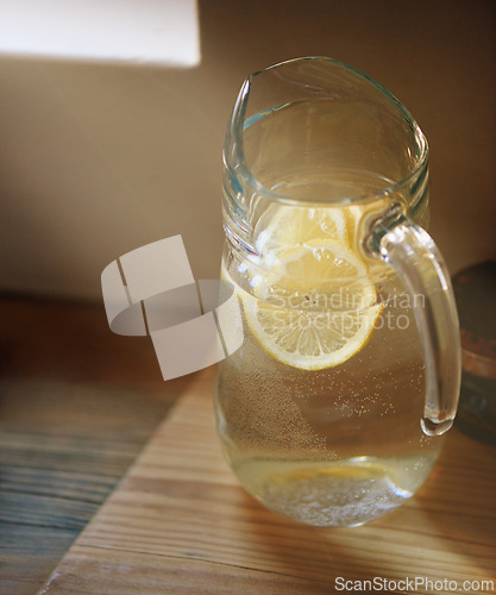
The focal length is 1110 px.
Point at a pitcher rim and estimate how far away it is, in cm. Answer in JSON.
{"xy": [344, 199], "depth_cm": 47.3}
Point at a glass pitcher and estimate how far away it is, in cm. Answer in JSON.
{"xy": [333, 296], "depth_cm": 51.2}
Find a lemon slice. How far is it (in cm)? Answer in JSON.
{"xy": [313, 306], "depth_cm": 51.6}
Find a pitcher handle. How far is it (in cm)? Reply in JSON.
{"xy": [427, 313], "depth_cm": 47.5}
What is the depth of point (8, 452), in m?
0.66
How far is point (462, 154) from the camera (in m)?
0.63
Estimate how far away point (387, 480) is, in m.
0.56
